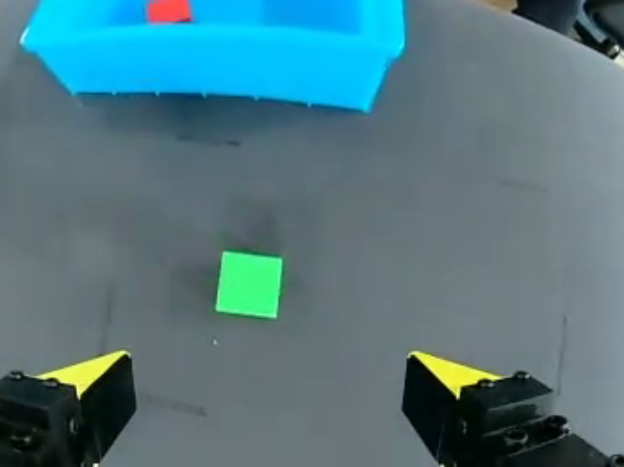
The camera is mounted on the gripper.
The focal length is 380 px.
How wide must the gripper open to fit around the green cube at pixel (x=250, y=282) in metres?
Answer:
0.030 meters
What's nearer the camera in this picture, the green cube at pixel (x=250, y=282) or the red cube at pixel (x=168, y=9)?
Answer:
The green cube
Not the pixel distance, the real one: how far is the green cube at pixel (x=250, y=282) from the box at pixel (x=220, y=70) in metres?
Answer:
0.122 meters
